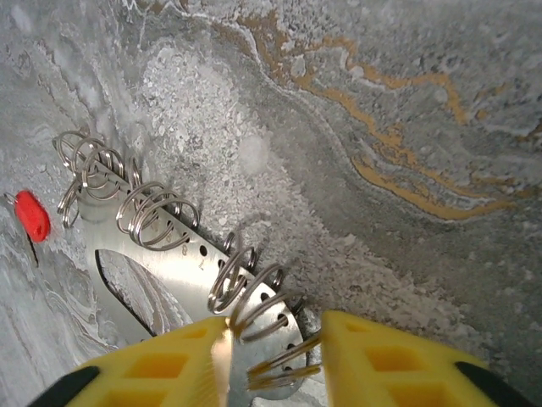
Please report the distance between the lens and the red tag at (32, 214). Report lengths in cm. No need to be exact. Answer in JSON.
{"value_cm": 22}
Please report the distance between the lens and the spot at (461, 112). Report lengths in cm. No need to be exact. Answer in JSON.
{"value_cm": 7}
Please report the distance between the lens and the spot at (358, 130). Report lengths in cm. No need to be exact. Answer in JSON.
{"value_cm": 8}
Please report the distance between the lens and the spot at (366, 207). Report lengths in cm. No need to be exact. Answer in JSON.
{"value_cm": 8}
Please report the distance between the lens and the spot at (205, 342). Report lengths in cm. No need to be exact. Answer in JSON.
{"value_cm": 7}
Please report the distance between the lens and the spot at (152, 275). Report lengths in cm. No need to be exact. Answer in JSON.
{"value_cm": 15}
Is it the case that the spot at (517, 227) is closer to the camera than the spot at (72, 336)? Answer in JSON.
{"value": true}
